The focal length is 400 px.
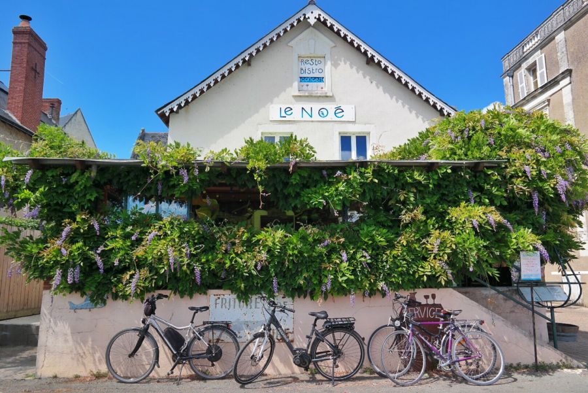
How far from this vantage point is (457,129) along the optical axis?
709 cm

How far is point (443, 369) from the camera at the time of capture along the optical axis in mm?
6004

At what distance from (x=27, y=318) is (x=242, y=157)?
26.4ft

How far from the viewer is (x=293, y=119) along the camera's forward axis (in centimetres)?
1180

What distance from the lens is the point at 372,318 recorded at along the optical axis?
257 inches

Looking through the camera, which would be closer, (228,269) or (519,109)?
(228,269)

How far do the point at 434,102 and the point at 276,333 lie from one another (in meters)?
8.56

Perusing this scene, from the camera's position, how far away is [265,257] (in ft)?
20.1

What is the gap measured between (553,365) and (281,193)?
520cm

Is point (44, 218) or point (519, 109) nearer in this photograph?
point (44, 218)

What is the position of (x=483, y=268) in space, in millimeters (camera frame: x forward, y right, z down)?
(6402, 2994, 1138)

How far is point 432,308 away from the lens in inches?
259

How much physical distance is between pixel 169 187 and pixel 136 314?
2044 millimetres

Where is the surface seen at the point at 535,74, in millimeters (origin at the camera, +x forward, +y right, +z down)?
(19031, 11361, -5719)

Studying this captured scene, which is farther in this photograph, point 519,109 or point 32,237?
point 519,109

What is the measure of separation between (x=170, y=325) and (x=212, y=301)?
70 centimetres

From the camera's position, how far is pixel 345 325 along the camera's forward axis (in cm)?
607

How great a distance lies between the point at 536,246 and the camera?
6488 millimetres

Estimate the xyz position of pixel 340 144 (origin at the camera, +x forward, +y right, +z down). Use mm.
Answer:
(11883, 1373, -1536)

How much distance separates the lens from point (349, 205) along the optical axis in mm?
6621

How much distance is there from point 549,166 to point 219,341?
597 centimetres
